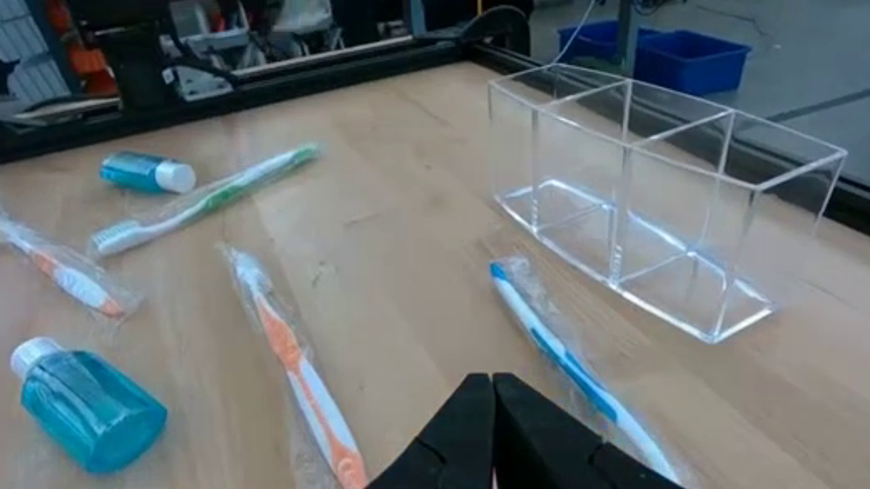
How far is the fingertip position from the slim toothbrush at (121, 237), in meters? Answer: ~0.336 meters
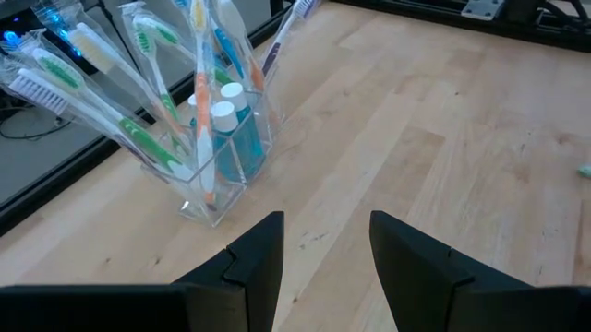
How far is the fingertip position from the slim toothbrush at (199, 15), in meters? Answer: ~0.230 meters
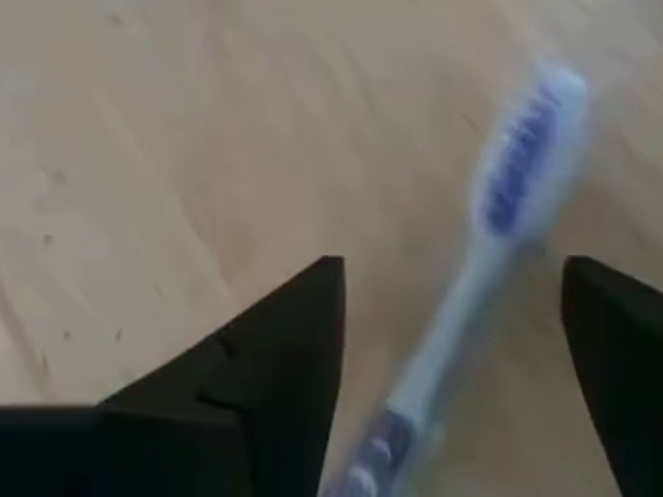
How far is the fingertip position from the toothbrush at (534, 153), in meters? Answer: ~0.026 meters
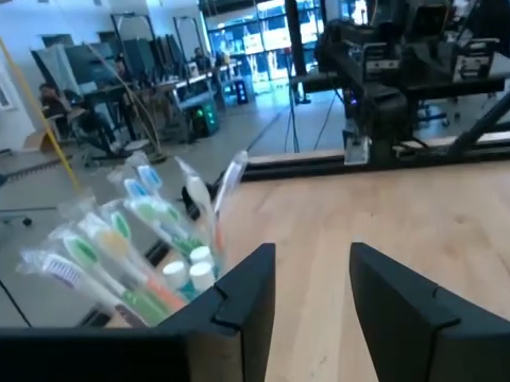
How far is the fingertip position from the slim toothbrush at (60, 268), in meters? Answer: ~0.231 meters
